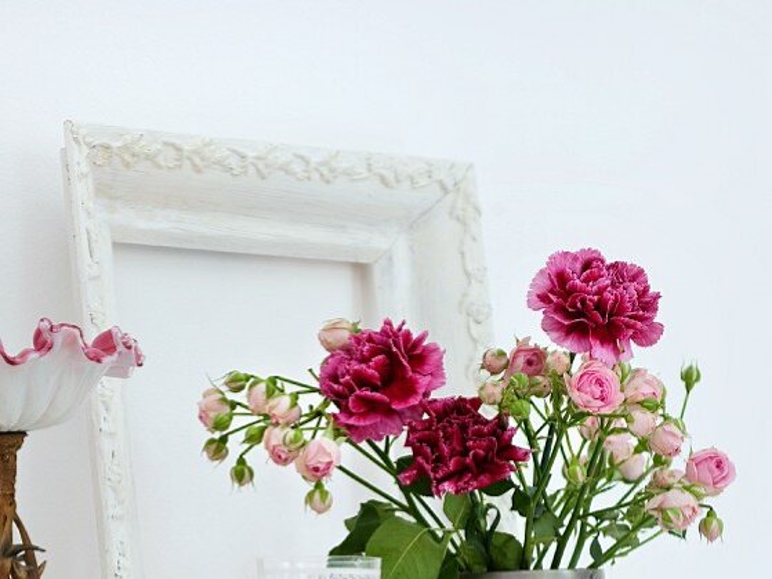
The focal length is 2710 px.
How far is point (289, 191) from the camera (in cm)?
176.0
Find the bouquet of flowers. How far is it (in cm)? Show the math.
Location: (492, 445)
Opposite edges: (205, 445), (720, 451)
Apparent span = √((720 − 205)² + (451 − 445)²) = 515 px
True span ≈ 30.8 cm
Depth = focal length × true span / apparent span = 2710 × 30.8 / 515 = 162.1 cm
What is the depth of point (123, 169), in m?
1.710
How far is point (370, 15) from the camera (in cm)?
187.4
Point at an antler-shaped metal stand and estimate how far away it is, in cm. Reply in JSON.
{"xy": [17, 567], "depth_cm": 158.9}
